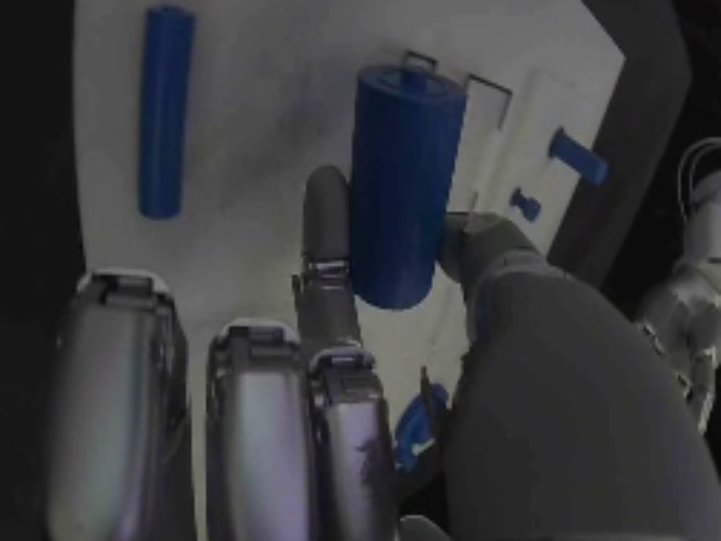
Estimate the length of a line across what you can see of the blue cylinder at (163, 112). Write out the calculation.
True size: about 5.0 cm
Edge pixels: (155, 218), (171, 7)
Size in the image = sqrt((171 - 155)^2 + (218 - 7)^2) = 212 px
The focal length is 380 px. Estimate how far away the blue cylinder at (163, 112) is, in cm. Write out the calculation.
Distance from the camera = focal length * true size / size in the image = 380 * 5.0 / 212 = 9.0 cm
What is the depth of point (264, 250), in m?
0.158
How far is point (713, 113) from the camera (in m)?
0.959
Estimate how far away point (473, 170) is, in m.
0.201
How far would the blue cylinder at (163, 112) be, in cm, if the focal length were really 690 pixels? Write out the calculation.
Distance from the camera = focal length * true size / size in the image = 690 * 5.0 / 212 = 16.3 cm
